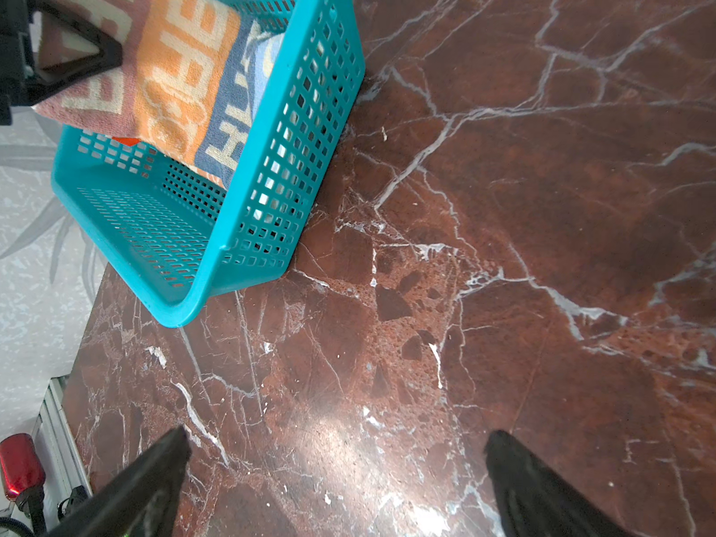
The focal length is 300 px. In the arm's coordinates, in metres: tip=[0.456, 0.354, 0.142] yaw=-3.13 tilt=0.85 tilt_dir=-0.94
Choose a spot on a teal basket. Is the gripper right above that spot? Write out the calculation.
Teal basket: at (193, 241)
Spot straight below the gripper: (436, 384)
Error right in the image ≈ -0.226 m
Error up in the image ≈ 0.120 m
Image right, in the arm's axes = (cos(yaw), sin(yaw)) = (cos(-3.13), sin(-3.13)) = (-1.000, -0.012)
Image up, in the arm's axes = (-sin(yaw), cos(yaw)) = (0.012, -1.000)
Move = error right × image right + error up × image up = -0.226 × (-1.000, -0.012) + 0.120 × (0.012, -1.000) = (0.227, -0.117) m
Target = tip + move = (0.456, 0.354) + (0.227, -0.117) = (0.683, 0.237) m
Length of the move = √(0.227² + (-0.117)²) = 0.255 m
Lined up (within 0.02 m)? 0.255 ≥ 0.02, so no
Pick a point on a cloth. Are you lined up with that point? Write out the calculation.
Cloth: at (181, 95)
Spot straight below the gripper: (436, 384)
Error right in the image ≈ -0.181 m
Error up in the image ≈ 0.225 m
Image right, in the arm's axes = (cos(yaw), sin(yaw)) = (cos(-3.13), sin(-3.13)) = (-1.000, -0.012)
Image up, in the arm's axes = (-sin(yaw), cos(yaw)) = (0.012, -1.000)
Move = error right × image right + error up × image up = -0.181 × (-1.000, -0.012) + 0.225 × (0.012, -1.000) = (0.184, -0.223) m
Target = tip + move = (0.456, 0.354) + (0.184, -0.223) = (0.640, 0.131) m
Length of the move = √(0.184² + (-0.223)²) = 0.289 m
Lined up (within 0.02 m)? 0.289 ≥ 0.02, so no
